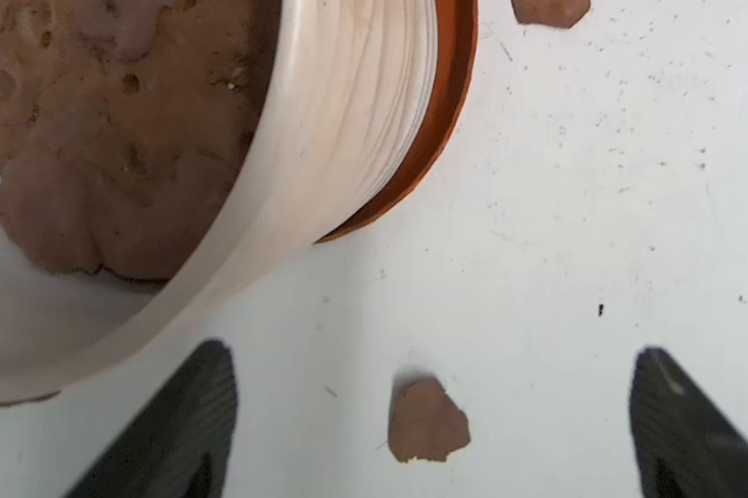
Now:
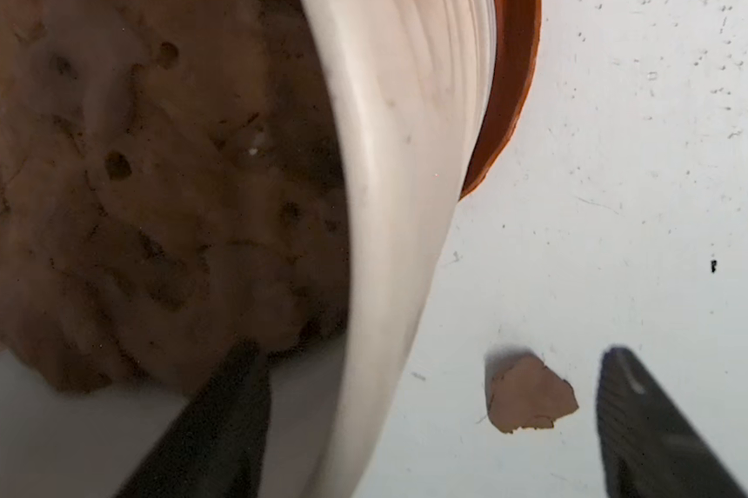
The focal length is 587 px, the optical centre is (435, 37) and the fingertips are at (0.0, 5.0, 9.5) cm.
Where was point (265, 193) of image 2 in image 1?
[233, 119]
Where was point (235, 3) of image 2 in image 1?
out of view
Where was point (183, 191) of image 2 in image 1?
[174, 107]
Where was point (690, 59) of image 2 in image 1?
[592, 120]
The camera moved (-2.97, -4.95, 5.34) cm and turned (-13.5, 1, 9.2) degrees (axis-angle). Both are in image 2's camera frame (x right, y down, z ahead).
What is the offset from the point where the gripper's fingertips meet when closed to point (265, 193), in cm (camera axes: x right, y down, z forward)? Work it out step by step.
Match in image 1: (233, 119)
Lens distortion: small
Corrected for the turn = (233, 119) rotated by (13.5, -1, -9.2) degrees = (228, 13)
Parallax in y = 13 - 193 = -180 px
Pixels from centre = 13 - 37 = -24 px
Depth = (focal length · move down - pixels from centre · move ahead) / parallax = (587 · (-4.95) - (-24) · 5.34) / (-180) = (-2905.65 - (-128.16)) / (-180) = -2777.49 / (-180) = 15.4 cm
Right of the camera ≈ -4.5 cm
Down from the camera ≈ 3.8 cm
Offset = (right, down, depth) - fingertips = (-4.5, 3.8, 15.4) - (0.0, 5.0, 9.5) = (-4.5, -1.2, 5.9) cm
Between the fingers? no
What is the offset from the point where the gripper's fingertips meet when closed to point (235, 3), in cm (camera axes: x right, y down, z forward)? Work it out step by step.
Match in image 1: out of view, so can't triangulate
Estimated depth ≈ 14.3 cm
Right of the camera = (x - centre x) · depth / focal length = (235 - 435) · 14.3 / 587 = -4.9 cm
Down from the camera = (y - centre y) · depth / focal length = (3 - 37) · 14.3 / 587 = -0.8 cm
Offset = (right, down, depth) - fingertips = (-4.9, -0.8, 14.3) - (0.0, 5.0, 9.5) = (-4.9, -5.8, 4.8) cm
Between the fingers? no
